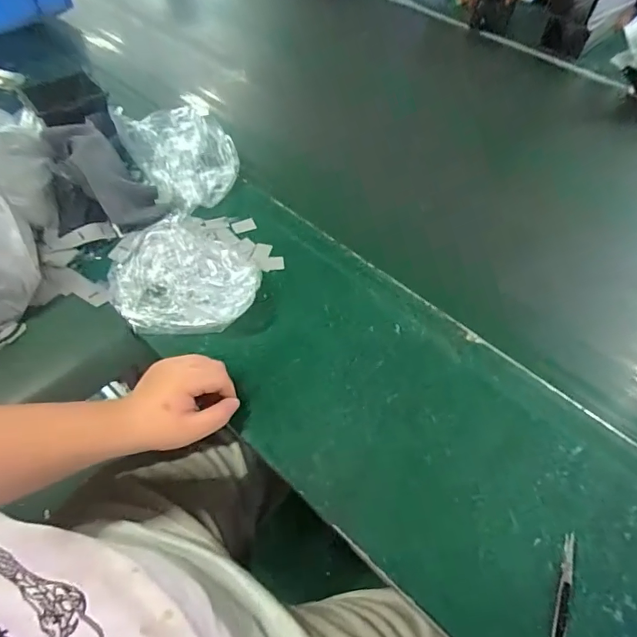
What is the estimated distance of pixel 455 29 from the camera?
3.875 feet

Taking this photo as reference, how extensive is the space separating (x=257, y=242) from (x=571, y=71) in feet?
2.96

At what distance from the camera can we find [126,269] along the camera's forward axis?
600mm

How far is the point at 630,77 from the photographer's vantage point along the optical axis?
3.268ft

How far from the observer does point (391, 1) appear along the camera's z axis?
4.372ft

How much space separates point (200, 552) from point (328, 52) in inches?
57.68

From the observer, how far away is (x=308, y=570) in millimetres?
727

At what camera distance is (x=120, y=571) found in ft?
1.22

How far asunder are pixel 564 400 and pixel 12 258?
66.7 cm

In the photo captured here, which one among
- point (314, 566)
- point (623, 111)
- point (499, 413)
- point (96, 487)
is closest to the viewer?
point (499, 413)

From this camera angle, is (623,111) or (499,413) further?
(623,111)

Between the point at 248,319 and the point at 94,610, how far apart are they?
33.4 cm

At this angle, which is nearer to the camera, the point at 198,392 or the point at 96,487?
the point at 198,392

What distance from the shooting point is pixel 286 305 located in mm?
596

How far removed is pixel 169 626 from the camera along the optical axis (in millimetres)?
356

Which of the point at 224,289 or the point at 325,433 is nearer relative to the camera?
the point at 325,433

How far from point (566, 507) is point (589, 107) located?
38.36 inches

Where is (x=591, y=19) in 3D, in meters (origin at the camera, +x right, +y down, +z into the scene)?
(0.592, -0.649, 1.003)

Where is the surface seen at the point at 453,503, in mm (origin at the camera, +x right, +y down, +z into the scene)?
(135, 184, 460)

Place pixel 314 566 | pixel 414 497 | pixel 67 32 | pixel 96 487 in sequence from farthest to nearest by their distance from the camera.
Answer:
pixel 67 32
pixel 314 566
pixel 96 487
pixel 414 497

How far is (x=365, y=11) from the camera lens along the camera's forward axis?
4.527 ft

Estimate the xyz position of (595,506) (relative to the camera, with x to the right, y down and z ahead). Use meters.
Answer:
(0.275, 0.187, 0.459)

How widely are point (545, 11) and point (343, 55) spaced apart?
59.3 cm
